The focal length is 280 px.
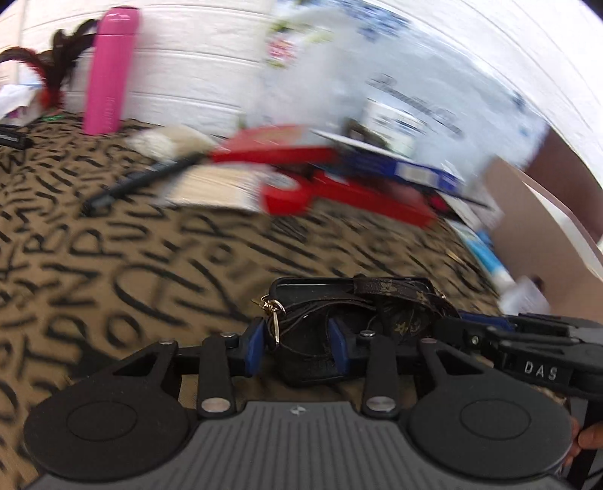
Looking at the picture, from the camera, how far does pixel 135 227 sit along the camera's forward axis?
7.93 inches

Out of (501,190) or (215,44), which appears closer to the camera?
(215,44)

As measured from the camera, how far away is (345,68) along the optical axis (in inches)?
12.59

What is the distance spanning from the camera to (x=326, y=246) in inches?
10.03

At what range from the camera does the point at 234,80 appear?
349 millimetres

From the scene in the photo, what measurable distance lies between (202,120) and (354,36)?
10.28 inches

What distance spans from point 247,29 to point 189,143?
0.197 metres

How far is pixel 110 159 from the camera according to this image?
259 millimetres

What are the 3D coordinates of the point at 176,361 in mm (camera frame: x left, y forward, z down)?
(41, 84, 36)

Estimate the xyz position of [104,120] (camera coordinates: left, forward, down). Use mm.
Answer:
(281, 303, -196)

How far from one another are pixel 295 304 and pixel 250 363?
68mm

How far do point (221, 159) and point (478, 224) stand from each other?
14.99 inches

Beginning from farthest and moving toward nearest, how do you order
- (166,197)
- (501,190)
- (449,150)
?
(449,150)
(501,190)
(166,197)

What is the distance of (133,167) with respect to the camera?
257mm

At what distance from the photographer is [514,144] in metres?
0.350

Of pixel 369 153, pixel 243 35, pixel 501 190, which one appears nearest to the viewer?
pixel 369 153

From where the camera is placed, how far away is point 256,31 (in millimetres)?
299

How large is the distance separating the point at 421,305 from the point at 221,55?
0.407 metres

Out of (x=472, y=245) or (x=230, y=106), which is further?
(x=230, y=106)

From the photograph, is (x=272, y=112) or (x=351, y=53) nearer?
(x=351, y=53)

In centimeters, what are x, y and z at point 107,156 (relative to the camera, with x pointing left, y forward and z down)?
(22.5, 26.2, -11.6)

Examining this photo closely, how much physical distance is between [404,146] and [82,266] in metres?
0.407

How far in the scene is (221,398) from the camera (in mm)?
63
